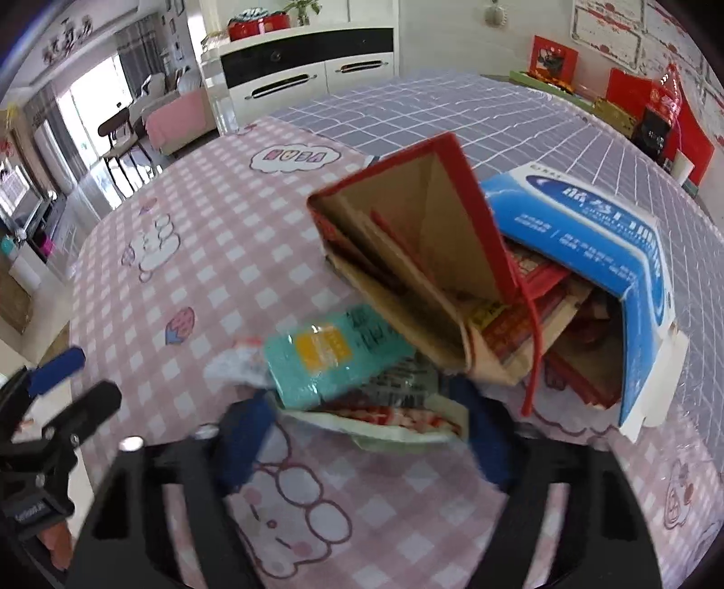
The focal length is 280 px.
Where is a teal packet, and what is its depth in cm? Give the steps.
Location: (320, 360)
Edge pixels: (326, 318), (352, 388)
Size in the image = sqrt((352 - 326)^2 + (388 - 318)^2) = 75 px
Actual size: about 2.8 cm
Distance = focal length * actual size / size in the image = 280 * 2.8 / 75 = 10.5 cm
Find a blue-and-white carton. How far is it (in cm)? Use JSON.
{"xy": [579, 244], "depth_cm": 7.5}
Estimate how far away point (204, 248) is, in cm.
17.6
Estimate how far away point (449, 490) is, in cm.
9.4
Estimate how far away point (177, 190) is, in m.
0.229
